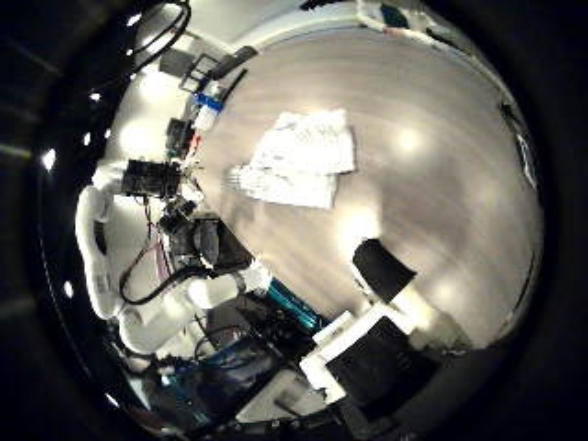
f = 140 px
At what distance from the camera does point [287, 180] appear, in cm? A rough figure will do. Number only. 42
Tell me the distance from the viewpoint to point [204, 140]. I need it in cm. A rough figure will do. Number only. 91
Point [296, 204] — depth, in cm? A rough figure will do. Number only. 42
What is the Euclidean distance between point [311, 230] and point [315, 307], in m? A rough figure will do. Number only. 0.24
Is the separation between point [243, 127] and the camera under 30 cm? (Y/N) N
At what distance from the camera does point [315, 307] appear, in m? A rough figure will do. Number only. 0.38
